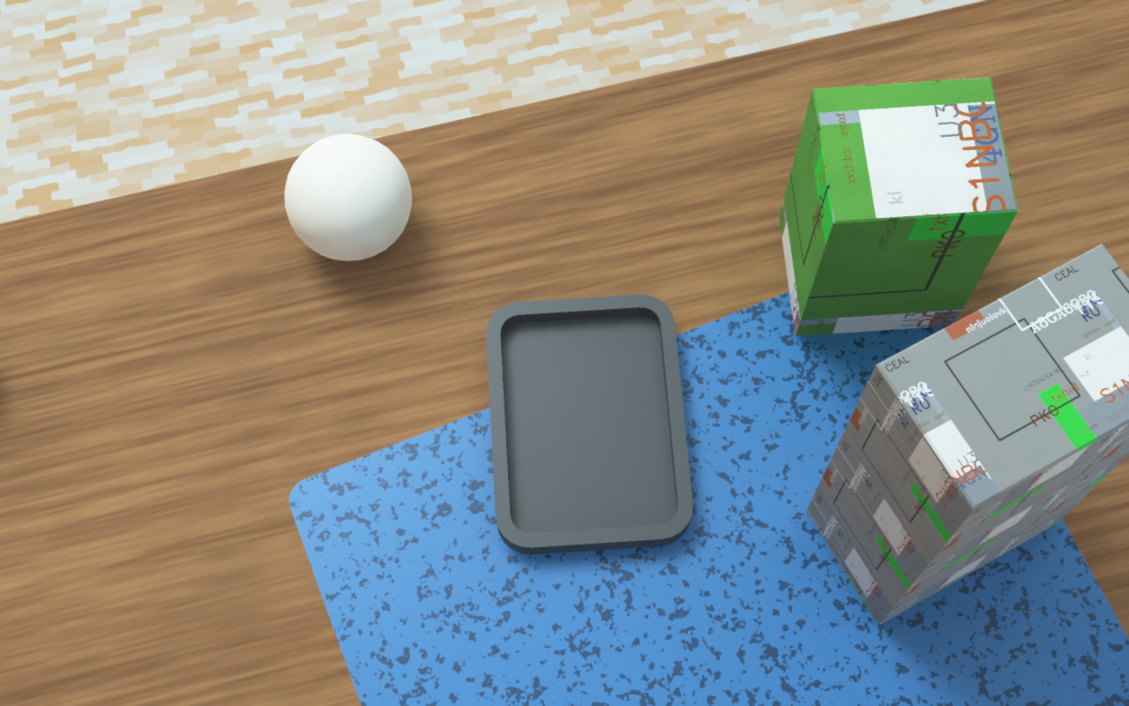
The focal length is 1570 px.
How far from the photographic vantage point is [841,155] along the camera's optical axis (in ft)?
2.02

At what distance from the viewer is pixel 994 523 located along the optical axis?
0.56 meters

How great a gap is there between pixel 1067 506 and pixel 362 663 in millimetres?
296

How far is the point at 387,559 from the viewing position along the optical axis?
0.67 meters

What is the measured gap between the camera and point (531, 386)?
2.287 ft

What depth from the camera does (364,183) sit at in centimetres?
67.9

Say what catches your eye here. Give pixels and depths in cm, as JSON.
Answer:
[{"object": "box", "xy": [980, 436], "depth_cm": 50.9}]

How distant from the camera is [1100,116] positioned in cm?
75.1

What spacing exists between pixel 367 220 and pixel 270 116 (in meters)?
1.01

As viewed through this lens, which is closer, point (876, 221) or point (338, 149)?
point (876, 221)

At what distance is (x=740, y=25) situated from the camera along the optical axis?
5.532ft

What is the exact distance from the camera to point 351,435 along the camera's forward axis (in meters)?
0.69

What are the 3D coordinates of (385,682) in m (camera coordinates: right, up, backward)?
(-0.074, -0.137, -0.651)

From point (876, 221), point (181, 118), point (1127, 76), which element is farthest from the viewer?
point (181, 118)

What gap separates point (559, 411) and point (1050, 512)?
211mm

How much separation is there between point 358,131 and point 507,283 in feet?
3.15

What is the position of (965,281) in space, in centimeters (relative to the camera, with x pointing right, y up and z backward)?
(17.0, 3.0, -66.4)

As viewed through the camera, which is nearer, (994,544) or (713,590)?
(994,544)
